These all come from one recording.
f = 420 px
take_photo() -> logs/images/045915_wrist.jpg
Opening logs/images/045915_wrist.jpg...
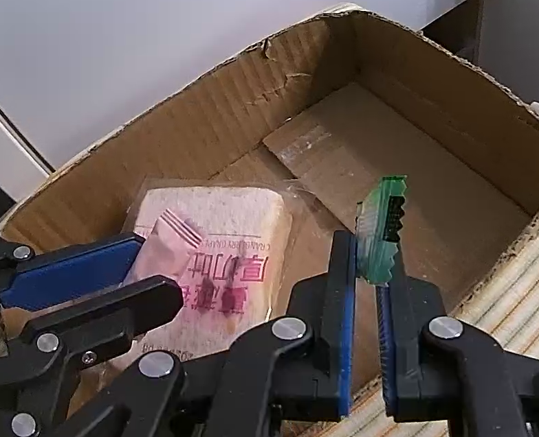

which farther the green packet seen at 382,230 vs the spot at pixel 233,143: spot at pixel 233,143
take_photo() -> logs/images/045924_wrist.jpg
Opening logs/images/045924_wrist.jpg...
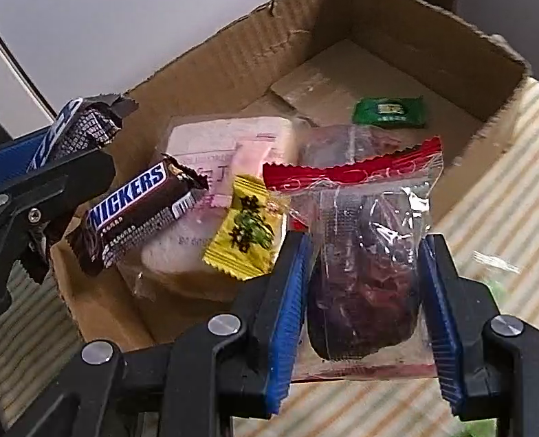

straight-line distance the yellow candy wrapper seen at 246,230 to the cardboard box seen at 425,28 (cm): 17
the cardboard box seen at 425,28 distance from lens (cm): 23
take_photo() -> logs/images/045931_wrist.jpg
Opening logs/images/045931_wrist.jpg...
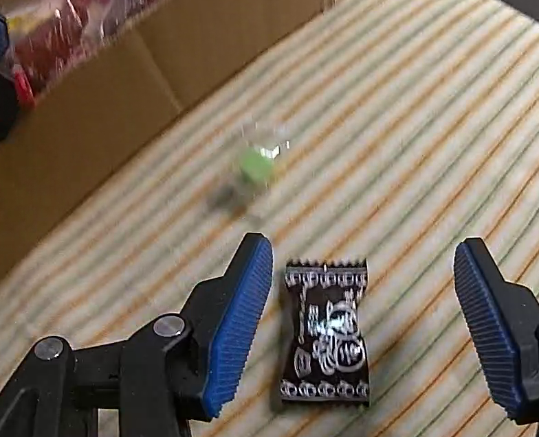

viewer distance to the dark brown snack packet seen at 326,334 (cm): 13
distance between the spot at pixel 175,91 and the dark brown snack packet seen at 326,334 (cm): 11
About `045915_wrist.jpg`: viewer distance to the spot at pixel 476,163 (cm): 21
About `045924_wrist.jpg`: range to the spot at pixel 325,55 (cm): 30
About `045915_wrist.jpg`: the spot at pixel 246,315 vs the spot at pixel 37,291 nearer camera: spot at pixel 37,291
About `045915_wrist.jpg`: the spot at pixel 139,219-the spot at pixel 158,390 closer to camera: spot at pixel 158,390
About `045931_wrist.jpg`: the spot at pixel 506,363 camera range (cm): 7
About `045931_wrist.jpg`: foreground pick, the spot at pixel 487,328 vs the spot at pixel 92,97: spot at pixel 487,328
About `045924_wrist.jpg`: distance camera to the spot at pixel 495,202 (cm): 22
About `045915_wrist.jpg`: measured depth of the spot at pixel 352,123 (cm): 25
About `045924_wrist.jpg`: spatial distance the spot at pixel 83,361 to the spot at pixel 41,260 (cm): 8
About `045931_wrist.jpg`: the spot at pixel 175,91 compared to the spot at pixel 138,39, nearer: spot at pixel 138,39
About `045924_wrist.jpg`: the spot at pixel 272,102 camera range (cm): 29
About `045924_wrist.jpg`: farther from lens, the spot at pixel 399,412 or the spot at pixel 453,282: spot at pixel 399,412
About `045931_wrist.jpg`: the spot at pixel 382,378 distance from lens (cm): 13
